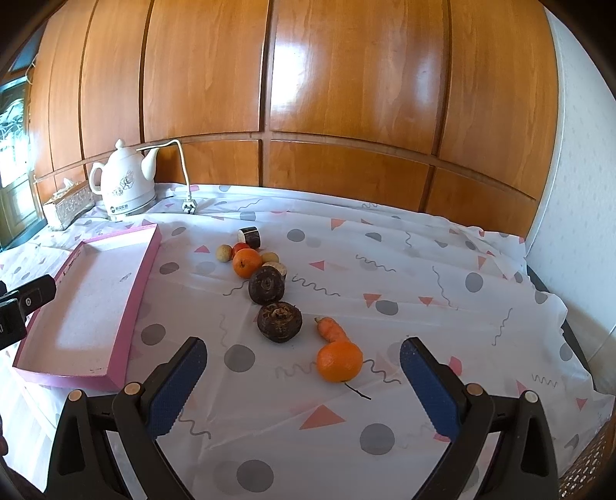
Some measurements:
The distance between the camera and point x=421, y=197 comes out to 48.2 cm.
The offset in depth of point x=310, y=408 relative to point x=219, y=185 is -35.0 cm.
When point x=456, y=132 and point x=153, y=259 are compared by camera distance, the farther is point x=456, y=132.
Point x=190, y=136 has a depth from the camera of 48.2 cm.
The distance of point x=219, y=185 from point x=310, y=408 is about 51.6 cm.
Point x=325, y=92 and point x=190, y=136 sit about 34.3 cm from each other.
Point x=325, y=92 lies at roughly 38.8 cm from the camera.
